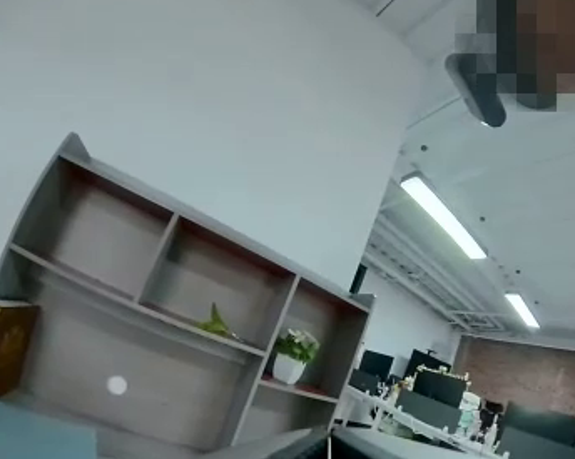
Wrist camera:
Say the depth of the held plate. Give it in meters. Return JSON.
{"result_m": null}
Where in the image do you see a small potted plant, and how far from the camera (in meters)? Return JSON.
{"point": [290, 353], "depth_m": 0.58}
